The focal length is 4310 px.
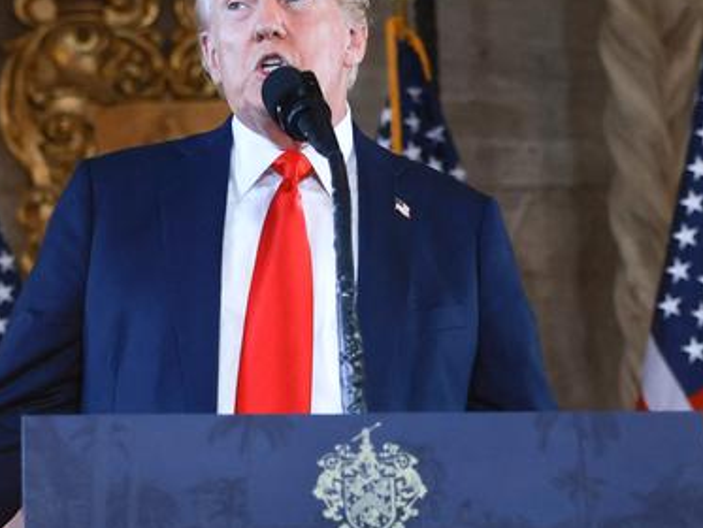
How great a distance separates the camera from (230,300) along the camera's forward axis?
562cm

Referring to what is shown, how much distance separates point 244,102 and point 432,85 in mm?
6730

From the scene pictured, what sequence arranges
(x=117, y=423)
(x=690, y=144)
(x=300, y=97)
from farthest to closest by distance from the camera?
(x=690, y=144), (x=300, y=97), (x=117, y=423)

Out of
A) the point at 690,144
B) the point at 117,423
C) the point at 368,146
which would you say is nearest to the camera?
the point at 117,423

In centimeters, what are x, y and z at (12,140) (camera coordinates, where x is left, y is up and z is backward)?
(104, 38, -1315)

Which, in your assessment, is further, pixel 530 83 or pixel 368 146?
pixel 530 83

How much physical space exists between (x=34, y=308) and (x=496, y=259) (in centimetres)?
68

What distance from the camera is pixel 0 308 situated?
1215 centimetres

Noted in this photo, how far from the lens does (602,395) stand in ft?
43.5

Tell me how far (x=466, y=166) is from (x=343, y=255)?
8.98 m

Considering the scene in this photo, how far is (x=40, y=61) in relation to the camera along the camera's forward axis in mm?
13254

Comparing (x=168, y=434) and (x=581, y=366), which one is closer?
(x=168, y=434)

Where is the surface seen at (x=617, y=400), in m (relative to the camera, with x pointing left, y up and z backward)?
(-0.81, -0.41, -13.11)

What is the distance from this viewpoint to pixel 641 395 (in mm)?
11730

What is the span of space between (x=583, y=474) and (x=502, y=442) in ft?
0.27

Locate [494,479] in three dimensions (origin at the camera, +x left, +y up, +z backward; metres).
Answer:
(-0.13, -0.20, -3.96)

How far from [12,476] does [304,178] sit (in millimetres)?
574

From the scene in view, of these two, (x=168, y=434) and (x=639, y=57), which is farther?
(x=639, y=57)

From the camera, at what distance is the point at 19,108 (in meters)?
13.2

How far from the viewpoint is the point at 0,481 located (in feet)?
18.1

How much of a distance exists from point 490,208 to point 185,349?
0.71 meters

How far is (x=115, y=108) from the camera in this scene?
13.2m

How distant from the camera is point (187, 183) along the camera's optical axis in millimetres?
5857
